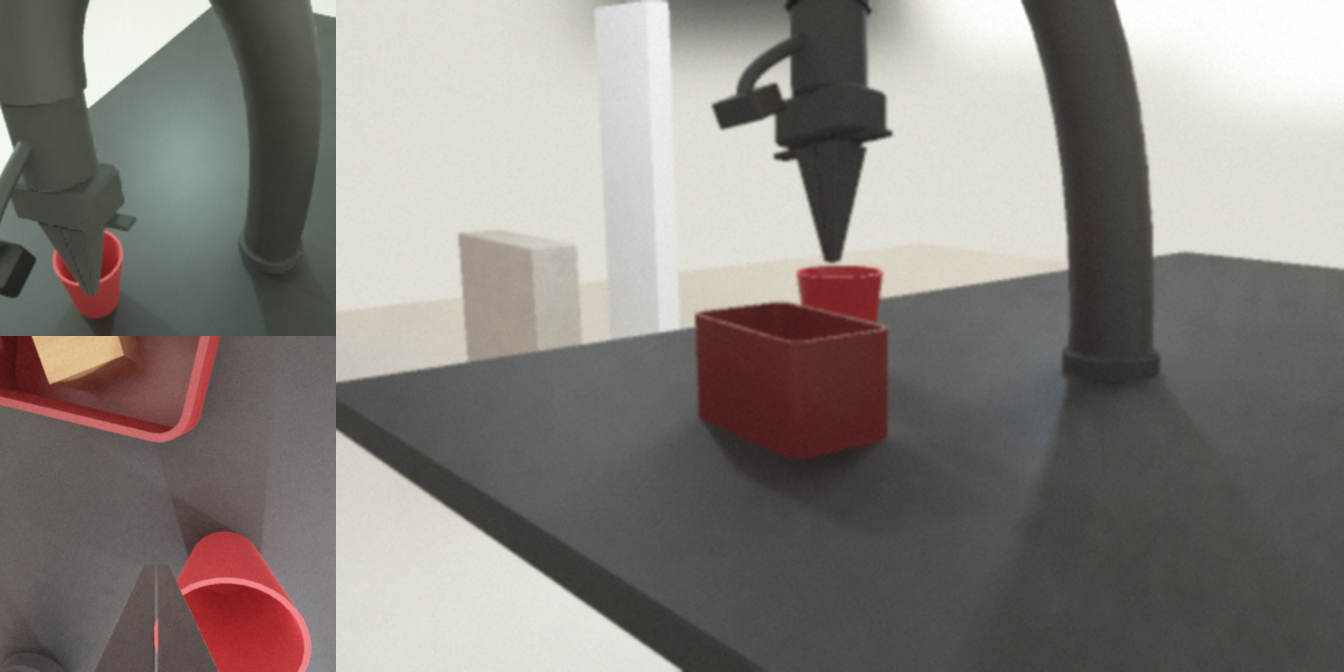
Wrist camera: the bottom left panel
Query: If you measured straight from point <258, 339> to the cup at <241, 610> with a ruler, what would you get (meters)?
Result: 0.195
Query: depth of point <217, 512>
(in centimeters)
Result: 24.0
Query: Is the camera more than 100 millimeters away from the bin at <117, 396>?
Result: yes
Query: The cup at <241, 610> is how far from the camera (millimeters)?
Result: 230
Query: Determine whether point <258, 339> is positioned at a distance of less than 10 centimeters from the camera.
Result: no
